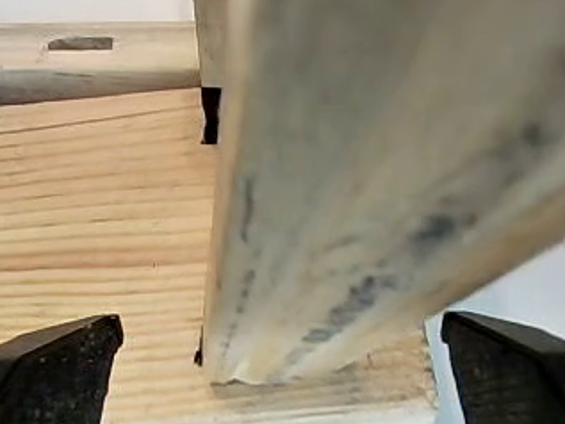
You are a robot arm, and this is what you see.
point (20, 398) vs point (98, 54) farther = Point (98, 54).
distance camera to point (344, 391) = 133 mm.
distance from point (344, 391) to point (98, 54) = 174 mm.
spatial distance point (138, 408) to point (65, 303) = 40 mm.
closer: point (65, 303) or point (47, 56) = Point (65, 303).
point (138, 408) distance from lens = 132 mm.
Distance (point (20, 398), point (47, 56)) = 200 mm.
